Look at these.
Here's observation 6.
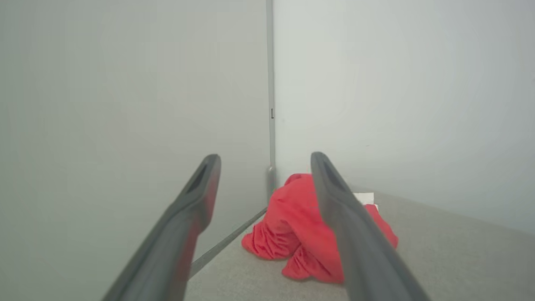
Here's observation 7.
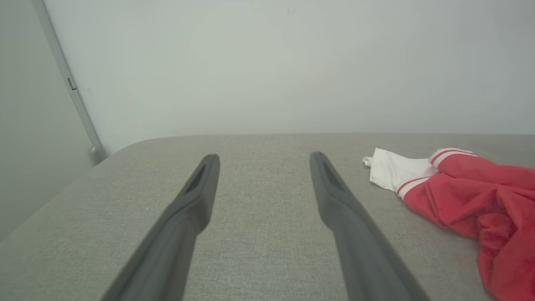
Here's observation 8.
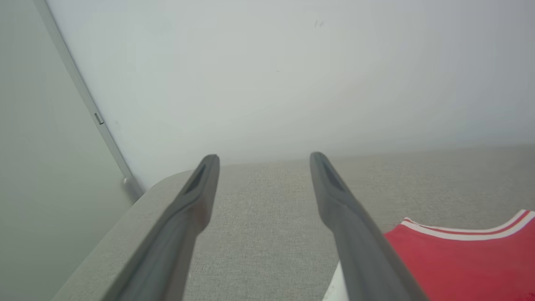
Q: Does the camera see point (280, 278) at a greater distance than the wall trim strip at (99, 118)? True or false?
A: False
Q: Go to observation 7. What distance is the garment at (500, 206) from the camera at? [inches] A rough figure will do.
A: ~8in
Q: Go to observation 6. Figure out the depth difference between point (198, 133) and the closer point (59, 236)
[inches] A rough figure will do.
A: ~8in
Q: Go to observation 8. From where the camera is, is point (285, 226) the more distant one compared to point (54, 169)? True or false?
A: False
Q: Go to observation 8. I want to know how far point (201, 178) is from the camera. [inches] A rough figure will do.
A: ~4in
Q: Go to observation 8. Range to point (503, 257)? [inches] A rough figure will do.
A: ~9in
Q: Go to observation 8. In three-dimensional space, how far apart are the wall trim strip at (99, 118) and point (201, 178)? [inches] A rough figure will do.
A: ~31in
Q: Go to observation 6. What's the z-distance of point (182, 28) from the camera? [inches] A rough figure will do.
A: ~19in
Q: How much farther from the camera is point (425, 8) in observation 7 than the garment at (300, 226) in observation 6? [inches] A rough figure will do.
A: 8in
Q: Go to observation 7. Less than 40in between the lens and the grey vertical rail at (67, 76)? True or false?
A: True
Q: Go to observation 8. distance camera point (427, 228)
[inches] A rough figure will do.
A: ~11in
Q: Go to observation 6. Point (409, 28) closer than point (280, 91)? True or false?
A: True
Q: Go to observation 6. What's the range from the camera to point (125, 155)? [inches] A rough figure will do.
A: ~18in
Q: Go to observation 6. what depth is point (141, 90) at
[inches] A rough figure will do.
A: ~18in
